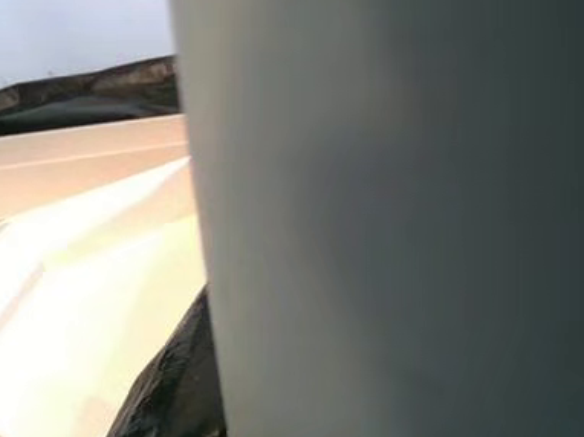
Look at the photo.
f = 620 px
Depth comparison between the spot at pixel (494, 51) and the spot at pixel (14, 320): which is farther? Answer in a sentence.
The spot at pixel (14, 320) is further away.
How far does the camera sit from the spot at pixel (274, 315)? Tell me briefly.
60 mm, roughly.
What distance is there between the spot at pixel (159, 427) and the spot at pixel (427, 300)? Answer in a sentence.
They're about 31 mm apart.
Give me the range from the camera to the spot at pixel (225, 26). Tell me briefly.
Roughly 52 mm from the viewpoint.
